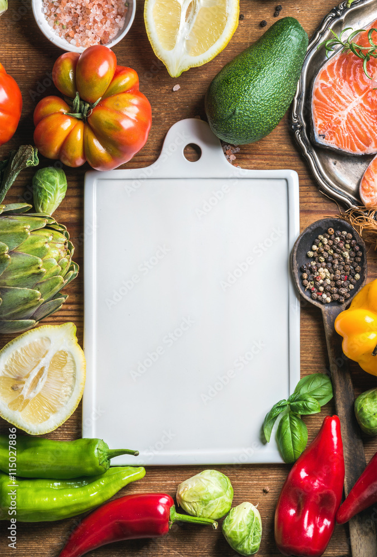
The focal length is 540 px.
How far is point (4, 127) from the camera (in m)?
0.419
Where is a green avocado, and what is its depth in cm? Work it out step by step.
Location: (257, 85)
Edges: (221, 138), (299, 24)
Size in pixels = sqrt((299 - 221)^2 + (138 - 24)^2) = 138 px
True size ≈ 10.8 cm
Distance = focal length * true size / size in pixels = 540 * 10.8 / 138 = 42.3 cm
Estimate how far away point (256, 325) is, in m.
0.457
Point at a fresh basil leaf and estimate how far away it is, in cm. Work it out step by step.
Location: (291, 437)
Edges: (291, 413), (291, 462)
Size in pixels = 462 - 413 = 49 px
True size ≈ 4.1 cm
Distance = focal length * true size / size in pixels = 540 * 4.1 / 49 = 45.2 cm
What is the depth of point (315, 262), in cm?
45.3
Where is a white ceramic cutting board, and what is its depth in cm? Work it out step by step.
Location: (188, 305)
Edges: (183, 464), (197, 121)
Size in pixels = sqrt((197 - 183)^2 + (464 - 121)^2) = 343 px
True size ≈ 28.9 cm
Distance = focal length * true size / size in pixels = 540 * 28.9 / 343 = 45.5 cm
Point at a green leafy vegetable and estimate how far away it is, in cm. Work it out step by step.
Location: (293, 411)
Edges: (279, 445), (322, 373)
Size in pixels = sqrt((322 - 279)^2 + (445 - 373)^2) = 84 px
True size ≈ 7.0 cm
Distance = focal length * true size / size in pixels = 540 * 7.0 / 84 = 45.0 cm
